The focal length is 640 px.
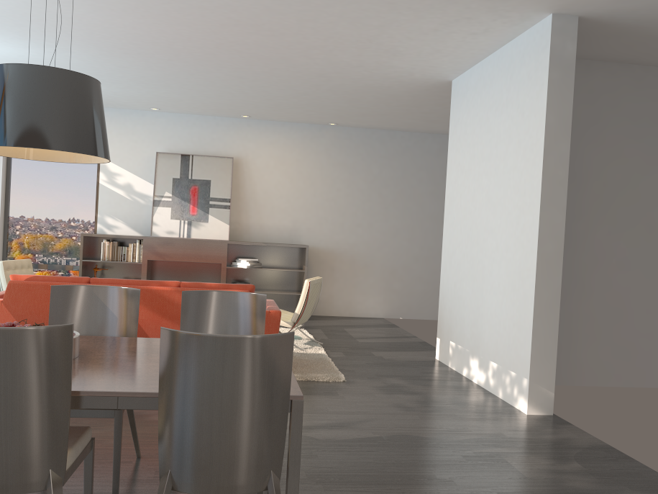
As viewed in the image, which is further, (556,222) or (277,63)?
(277,63)

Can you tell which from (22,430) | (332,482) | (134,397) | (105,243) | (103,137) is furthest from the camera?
(105,243)

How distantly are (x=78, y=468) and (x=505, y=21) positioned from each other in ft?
14.8

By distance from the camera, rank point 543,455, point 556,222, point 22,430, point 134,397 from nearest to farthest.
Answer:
point 22,430, point 134,397, point 543,455, point 556,222

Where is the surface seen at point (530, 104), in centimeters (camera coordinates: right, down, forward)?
(166, -117, 530)

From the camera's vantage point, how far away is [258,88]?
26.6 feet

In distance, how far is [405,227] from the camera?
10.8 metres

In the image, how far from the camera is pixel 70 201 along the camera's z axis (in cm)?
1000

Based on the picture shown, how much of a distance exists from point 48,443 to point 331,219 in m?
8.56

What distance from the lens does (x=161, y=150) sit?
1013cm

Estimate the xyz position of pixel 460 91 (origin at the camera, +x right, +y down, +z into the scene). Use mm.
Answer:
(1424, -1686, 6947)

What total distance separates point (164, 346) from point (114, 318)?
150 cm

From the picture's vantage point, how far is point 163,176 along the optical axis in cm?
995

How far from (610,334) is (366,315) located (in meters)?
4.91

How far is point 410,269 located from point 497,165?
16.6 ft

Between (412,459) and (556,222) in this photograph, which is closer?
(412,459)

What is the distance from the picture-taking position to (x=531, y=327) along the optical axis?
5.07 meters

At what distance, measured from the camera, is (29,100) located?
255 centimetres

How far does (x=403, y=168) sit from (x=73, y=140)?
850cm

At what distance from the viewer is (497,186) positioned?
19.2 ft

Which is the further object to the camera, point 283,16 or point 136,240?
point 136,240

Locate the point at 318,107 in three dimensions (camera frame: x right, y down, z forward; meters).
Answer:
(-0.15, -1.99, 9.12)

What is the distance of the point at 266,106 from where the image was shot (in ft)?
30.4
